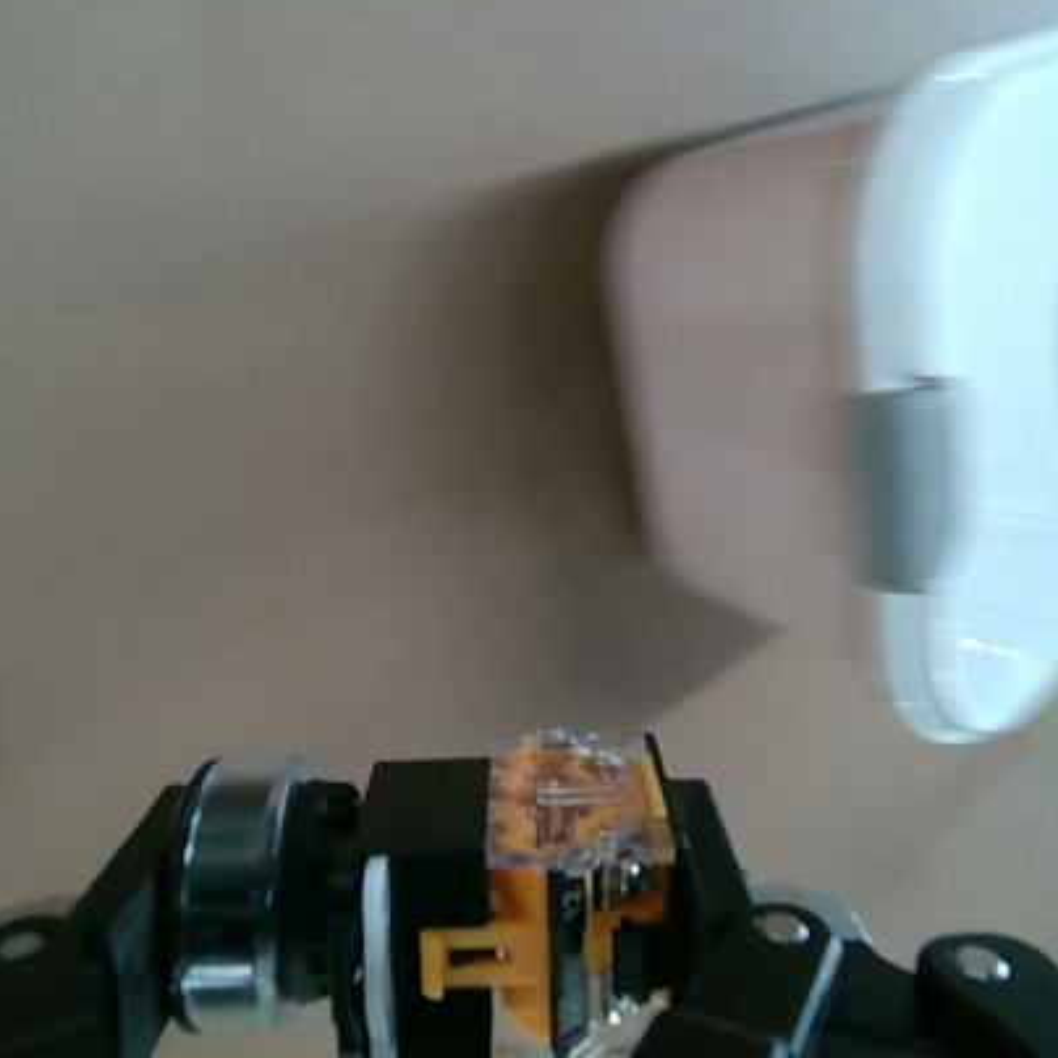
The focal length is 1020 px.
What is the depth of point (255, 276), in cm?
32.7
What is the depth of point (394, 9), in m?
0.34
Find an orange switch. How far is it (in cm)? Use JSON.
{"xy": [564, 865], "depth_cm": 12.0}
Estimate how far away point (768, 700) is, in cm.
53.9
